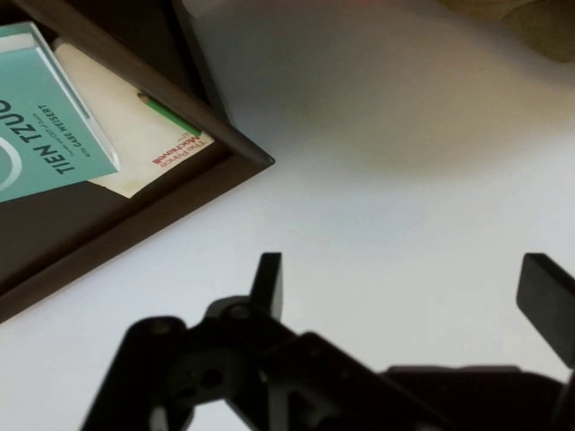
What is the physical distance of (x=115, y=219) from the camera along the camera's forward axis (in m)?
0.549

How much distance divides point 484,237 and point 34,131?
0.437 meters

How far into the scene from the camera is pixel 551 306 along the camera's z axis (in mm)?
133

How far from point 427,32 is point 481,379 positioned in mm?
501

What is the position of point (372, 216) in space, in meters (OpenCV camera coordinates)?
(0.101, 0.002, 0.514)

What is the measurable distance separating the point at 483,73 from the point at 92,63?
0.400 m

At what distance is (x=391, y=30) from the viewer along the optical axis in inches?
20.51

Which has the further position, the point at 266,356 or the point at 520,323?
the point at 520,323

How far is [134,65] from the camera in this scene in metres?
0.338

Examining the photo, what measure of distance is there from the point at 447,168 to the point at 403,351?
214 mm

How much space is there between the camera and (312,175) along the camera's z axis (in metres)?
0.539

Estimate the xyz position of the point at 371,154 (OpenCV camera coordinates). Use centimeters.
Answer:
(10.0, -7.3, 51.9)

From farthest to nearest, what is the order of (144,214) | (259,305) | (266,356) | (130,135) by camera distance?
(144,214) > (130,135) > (259,305) > (266,356)

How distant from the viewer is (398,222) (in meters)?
0.505

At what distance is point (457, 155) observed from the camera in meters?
0.491

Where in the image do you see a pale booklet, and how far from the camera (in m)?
(130, 120), 0.404 m

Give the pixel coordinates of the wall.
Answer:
(401, 227)

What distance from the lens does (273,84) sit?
22.15 inches

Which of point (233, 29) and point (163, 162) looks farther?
point (233, 29)
